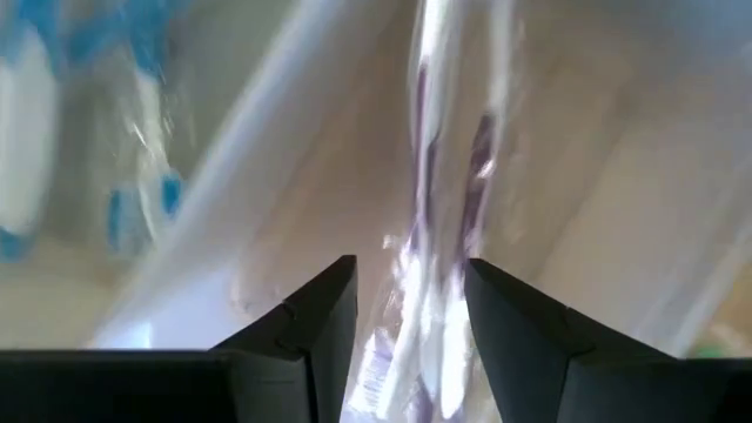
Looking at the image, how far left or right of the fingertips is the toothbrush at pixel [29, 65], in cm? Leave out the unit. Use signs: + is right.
-11.1
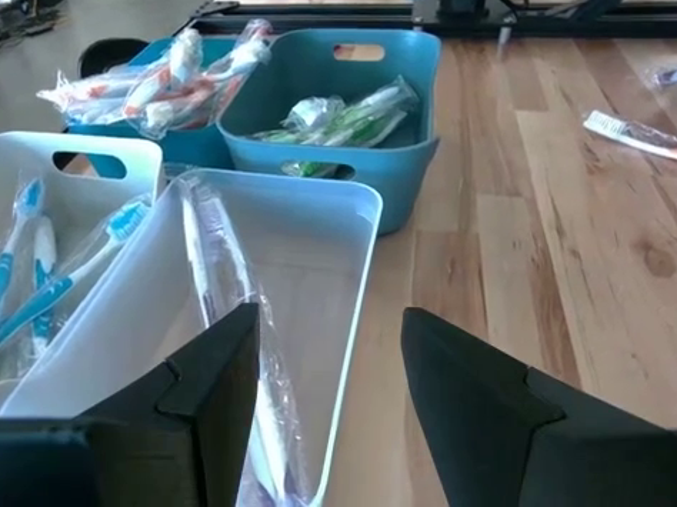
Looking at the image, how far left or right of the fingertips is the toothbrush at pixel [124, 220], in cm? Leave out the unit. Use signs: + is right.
-11.1
